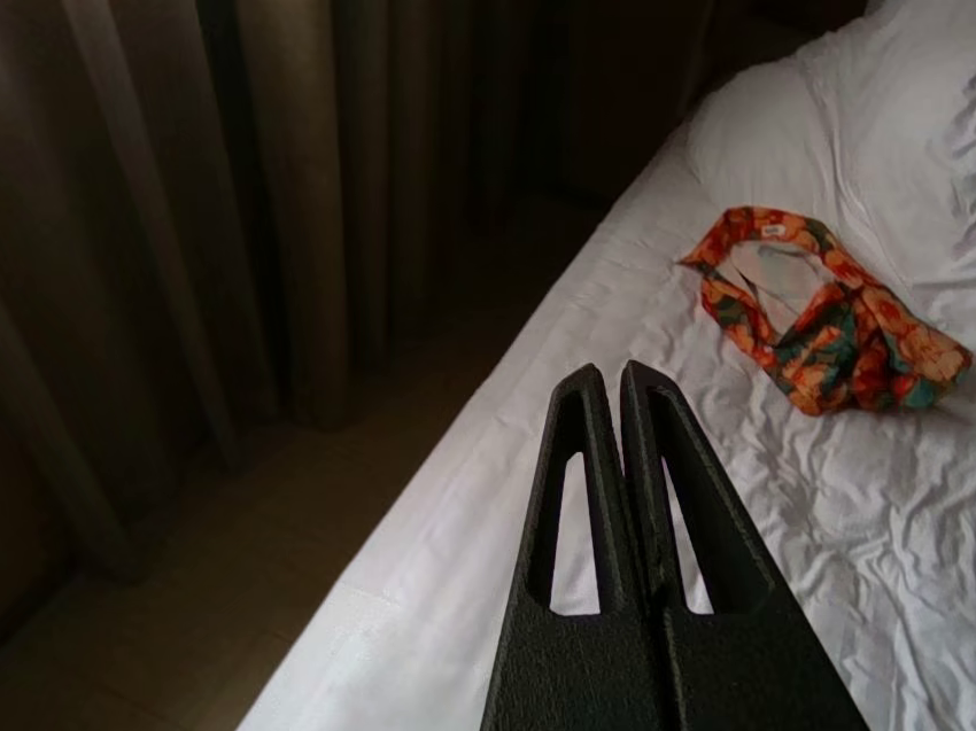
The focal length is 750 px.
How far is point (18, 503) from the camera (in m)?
1.223
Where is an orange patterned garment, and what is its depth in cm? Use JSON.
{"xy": [860, 357], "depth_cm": 104.2}
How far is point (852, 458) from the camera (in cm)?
103.1
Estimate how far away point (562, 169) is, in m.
2.282
